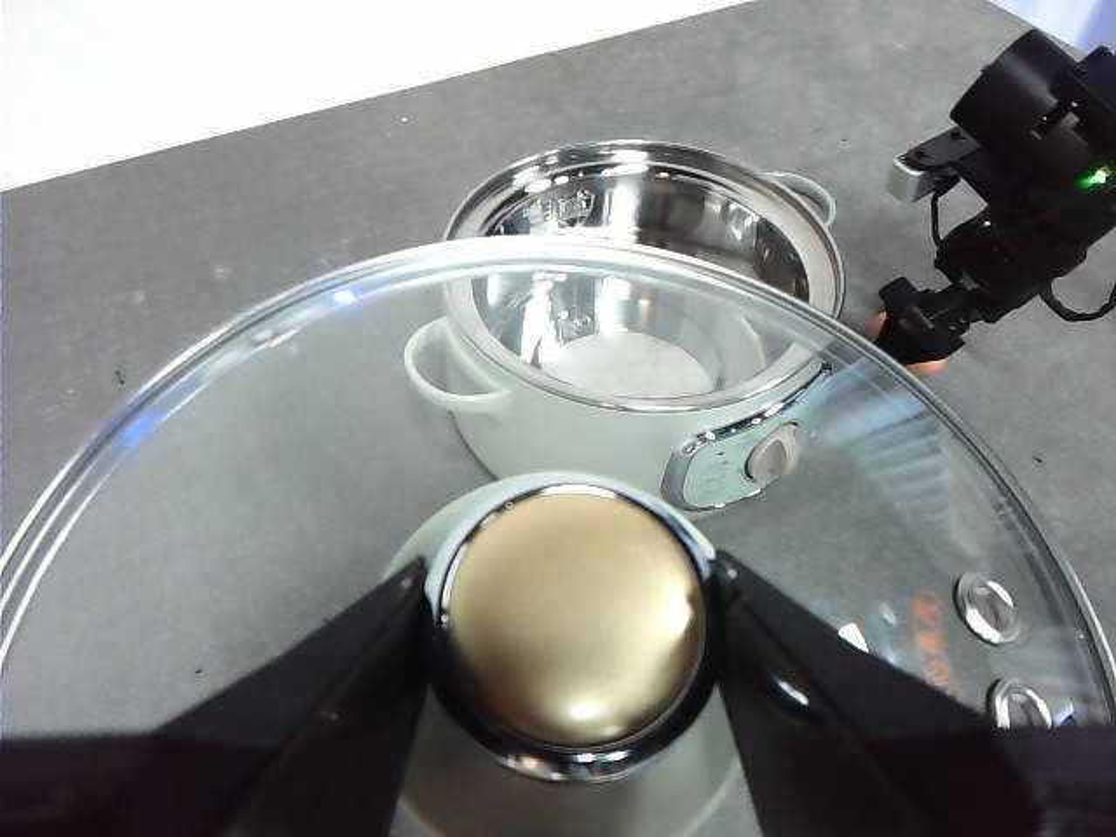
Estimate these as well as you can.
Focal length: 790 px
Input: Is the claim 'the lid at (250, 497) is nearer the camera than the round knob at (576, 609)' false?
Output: yes
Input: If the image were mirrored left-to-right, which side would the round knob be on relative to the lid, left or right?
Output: left
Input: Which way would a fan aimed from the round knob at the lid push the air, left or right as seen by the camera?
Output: left
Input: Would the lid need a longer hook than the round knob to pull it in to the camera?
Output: yes
